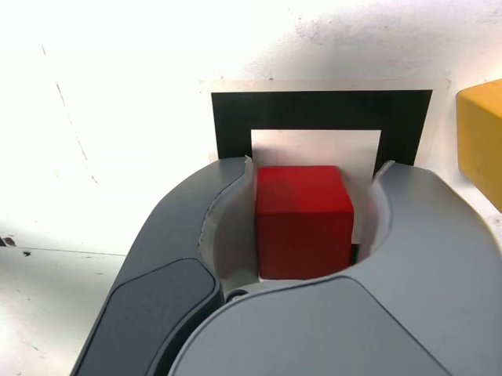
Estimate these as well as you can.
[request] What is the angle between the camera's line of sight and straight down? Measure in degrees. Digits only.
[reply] 32
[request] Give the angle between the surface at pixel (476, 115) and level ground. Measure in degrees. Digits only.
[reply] 89
